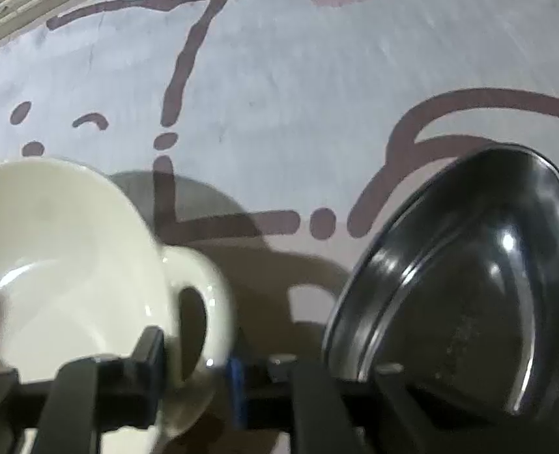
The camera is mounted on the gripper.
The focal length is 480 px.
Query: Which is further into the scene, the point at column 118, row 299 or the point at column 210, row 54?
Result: the point at column 210, row 54
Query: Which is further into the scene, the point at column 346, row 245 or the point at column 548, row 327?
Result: the point at column 346, row 245
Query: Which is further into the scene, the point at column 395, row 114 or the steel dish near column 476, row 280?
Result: the point at column 395, row 114
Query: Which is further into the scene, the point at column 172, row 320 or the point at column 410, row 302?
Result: the point at column 410, row 302
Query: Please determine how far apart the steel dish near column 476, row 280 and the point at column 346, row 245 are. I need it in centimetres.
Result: 6 centimeters
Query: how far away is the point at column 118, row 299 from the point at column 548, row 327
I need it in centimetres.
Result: 17 centimeters
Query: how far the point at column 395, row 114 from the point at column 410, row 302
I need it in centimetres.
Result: 9 centimeters
